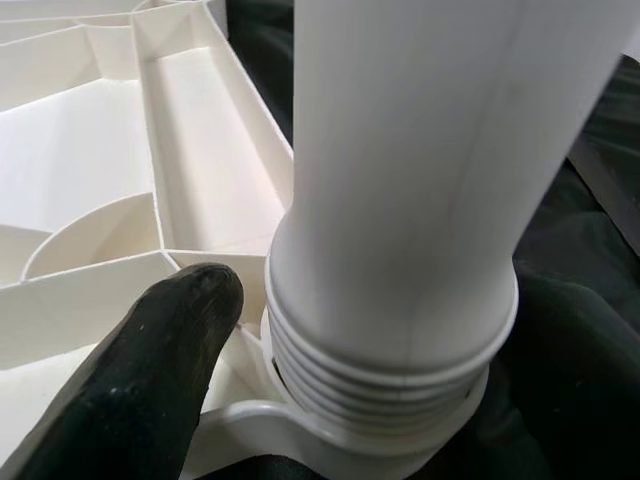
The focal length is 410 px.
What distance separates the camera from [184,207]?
0.630 feet

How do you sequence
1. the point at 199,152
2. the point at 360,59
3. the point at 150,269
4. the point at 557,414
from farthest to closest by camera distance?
the point at 199,152 → the point at 150,269 → the point at 557,414 → the point at 360,59

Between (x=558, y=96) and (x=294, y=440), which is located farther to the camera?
(x=294, y=440)

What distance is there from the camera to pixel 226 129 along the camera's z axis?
0.240 metres

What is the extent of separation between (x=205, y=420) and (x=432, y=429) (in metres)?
0.042

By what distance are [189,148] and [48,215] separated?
7.6cm

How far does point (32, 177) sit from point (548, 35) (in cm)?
23.8

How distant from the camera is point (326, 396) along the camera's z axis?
6.4 centimetres

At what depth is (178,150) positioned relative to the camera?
0.223 m

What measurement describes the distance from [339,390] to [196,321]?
0.090ft

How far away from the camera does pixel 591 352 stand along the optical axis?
0.205 feet

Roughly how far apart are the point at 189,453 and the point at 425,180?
0.071 meters

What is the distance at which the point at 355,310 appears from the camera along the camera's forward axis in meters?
0.056

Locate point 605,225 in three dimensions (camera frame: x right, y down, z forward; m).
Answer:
(0.159, -0.005, 0.225)

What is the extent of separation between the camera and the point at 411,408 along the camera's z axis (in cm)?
6.3

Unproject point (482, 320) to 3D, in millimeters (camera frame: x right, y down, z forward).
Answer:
(24, 12, 59)

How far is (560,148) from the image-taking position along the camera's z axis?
0.050m

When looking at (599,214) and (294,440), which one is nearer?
(294,440)

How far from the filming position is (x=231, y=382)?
0.118 metres

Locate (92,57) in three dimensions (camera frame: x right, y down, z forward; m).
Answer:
(-0.151, -0.117, 0.267)

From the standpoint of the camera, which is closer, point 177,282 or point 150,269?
point 177,282

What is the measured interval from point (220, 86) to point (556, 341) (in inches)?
10.15

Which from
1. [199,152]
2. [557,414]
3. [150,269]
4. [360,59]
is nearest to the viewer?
[360,59]
